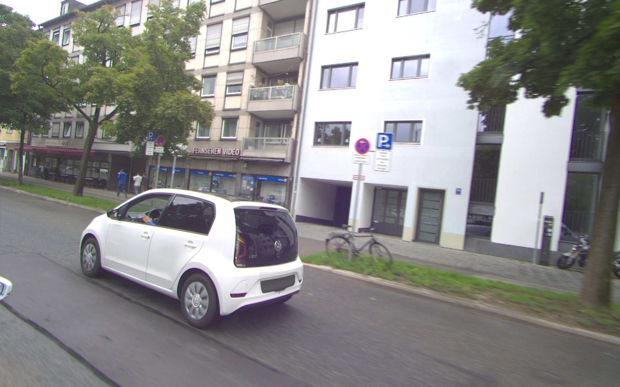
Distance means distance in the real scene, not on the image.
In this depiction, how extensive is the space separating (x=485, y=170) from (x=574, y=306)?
45.8 ft

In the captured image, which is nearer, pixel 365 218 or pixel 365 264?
pixel 365 264

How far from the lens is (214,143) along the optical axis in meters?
20.4

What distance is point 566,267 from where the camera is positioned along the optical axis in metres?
11.0

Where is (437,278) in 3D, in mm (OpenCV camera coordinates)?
(2874, 1691, 7288)

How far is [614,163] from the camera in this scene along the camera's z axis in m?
5.84

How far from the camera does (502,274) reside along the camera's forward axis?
29.5 ft

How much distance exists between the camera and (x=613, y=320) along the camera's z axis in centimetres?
543

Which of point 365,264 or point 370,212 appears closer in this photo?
point 365,264

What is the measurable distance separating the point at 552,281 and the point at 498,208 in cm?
475

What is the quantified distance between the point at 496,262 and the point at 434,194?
4.25 meters

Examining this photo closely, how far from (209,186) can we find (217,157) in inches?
88.8

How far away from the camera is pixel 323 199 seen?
19.7m

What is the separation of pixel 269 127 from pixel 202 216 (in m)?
17.1

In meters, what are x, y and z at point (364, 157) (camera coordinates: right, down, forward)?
(1.34, -1.10, 8.09)

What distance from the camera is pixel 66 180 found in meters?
28.2

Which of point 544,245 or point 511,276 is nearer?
point 511,276

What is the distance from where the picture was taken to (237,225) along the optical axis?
3.38 m

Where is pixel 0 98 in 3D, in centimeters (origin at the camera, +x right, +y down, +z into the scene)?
(-1953, -630, 2003)

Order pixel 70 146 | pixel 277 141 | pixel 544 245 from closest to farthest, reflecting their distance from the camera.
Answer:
1. pixel 544 245
2. pixel 277 141
3. pixel 70 146

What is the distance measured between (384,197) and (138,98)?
1180 centimetres

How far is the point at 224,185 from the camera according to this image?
2047 cm

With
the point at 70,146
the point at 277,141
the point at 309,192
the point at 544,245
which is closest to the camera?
the point at 544,245
